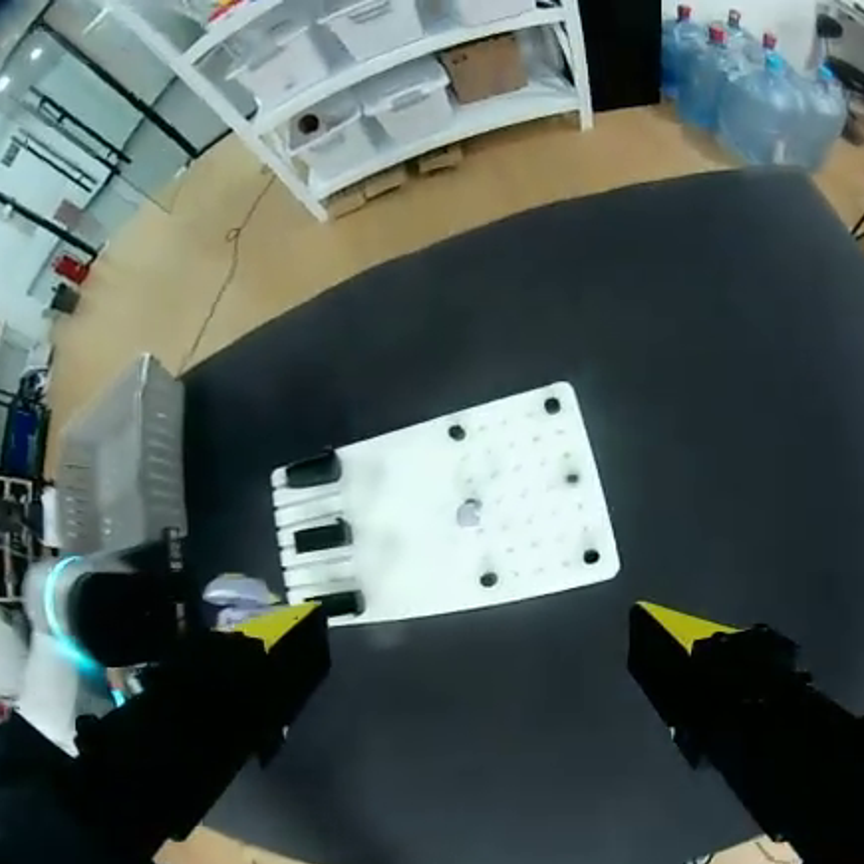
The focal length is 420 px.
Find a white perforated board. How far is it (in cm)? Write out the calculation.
Pixel: (430, 551)
Edge pixels: (413, 426), (463, 608)
Apparent span = √((463 − 413)² + (608 − 426)²) = 189 px
Physical span ≈ 15.6 cm
Depth = focal length × physical span / apparent span = 420 × 15.6 / 189 = 34.7 cm
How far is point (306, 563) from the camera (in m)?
0.355
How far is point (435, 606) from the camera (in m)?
0.323
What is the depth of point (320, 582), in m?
0.349
